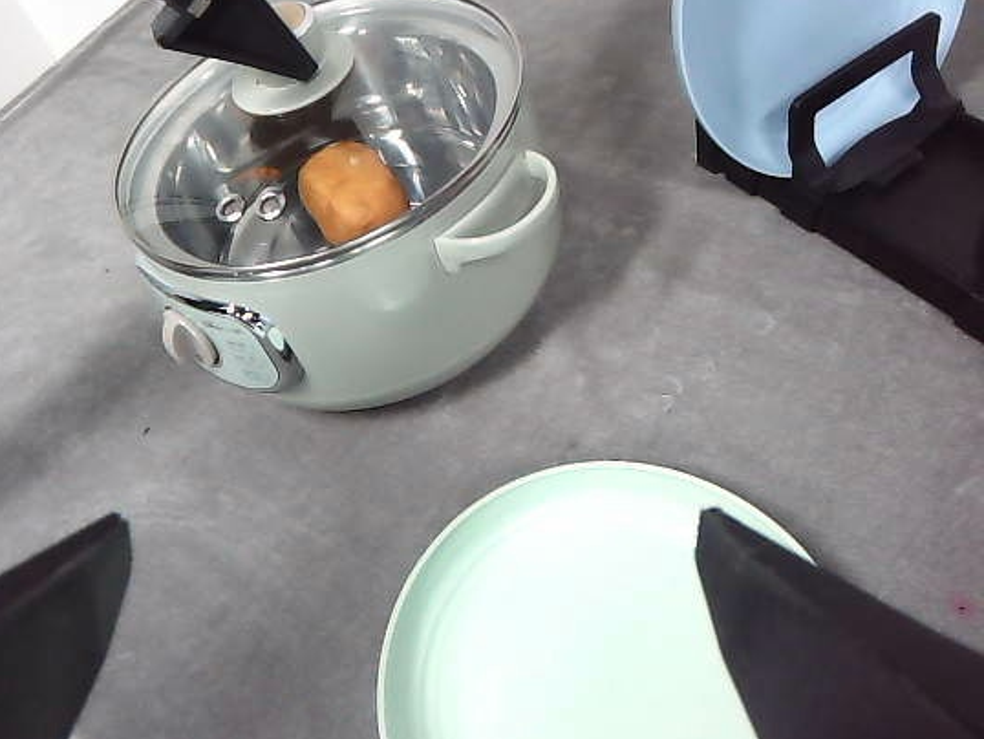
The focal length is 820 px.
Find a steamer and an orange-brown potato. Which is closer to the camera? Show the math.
Steamer: pixel (401, 322), depth ≈ 42.1 cm
Orange-brown potato: pixel (352, 189), depth ≈ 48.1 cm
Comparison: 42.1 < 48.1
Closer to the camera: steamer
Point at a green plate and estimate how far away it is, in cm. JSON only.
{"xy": [582, 633], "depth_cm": 37.8}
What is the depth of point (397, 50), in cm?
52.3
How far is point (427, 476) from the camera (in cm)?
46.0
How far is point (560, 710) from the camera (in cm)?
36.2
